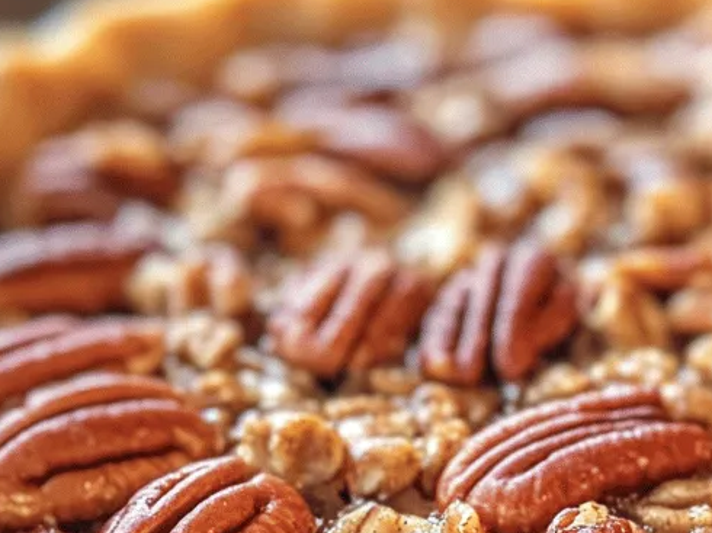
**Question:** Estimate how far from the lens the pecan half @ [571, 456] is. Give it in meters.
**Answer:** Roughly 0.340 meters.

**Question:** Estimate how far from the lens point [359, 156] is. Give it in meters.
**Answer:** Roughly 0.414 meters.

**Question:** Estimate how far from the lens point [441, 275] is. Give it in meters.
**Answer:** Roughly 0.386 meters.

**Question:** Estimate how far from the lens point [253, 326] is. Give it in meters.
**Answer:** Roughly 0.379 meters.

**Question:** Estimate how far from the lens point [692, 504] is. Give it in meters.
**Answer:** Roughly 0.341 meters.

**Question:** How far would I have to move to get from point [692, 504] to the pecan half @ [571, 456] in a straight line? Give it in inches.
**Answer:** approx 0.6 inches

